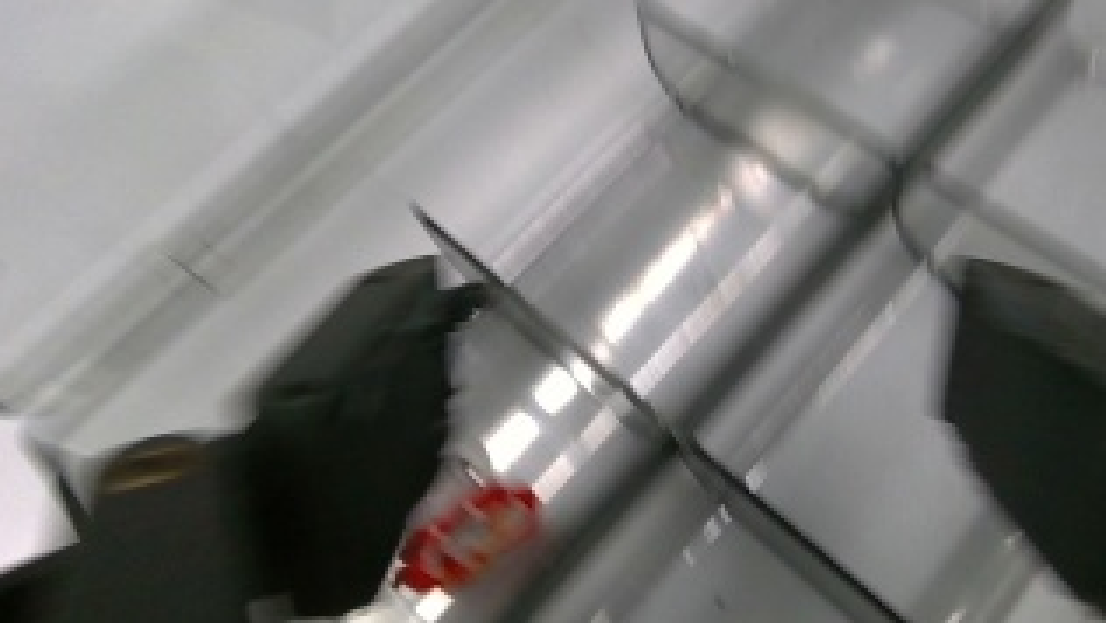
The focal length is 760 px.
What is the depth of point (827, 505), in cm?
13.0
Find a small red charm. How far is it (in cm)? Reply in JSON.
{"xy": [491, 519], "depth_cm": 12.3}
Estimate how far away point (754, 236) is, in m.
0.152
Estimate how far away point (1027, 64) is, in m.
0.161
